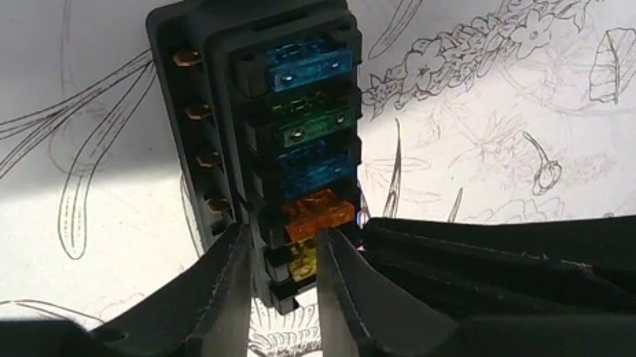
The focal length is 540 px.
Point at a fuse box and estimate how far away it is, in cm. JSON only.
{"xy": [257, 52], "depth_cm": 11.7}
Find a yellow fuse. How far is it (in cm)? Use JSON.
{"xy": [304, 265], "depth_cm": 15.6}
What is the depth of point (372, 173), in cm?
20.1
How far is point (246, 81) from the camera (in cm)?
11.5
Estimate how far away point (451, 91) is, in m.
0.197
